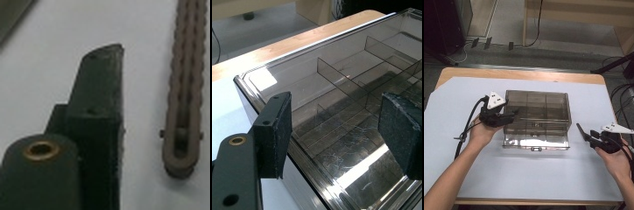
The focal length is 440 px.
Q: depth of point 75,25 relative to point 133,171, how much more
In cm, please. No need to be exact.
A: 3
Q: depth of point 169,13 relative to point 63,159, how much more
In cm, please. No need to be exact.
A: 10
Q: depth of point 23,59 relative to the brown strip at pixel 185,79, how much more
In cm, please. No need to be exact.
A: 2
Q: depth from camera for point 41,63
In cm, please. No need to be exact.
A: 16
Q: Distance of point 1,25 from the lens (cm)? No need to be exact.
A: 16
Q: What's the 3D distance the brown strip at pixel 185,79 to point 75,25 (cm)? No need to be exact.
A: 5
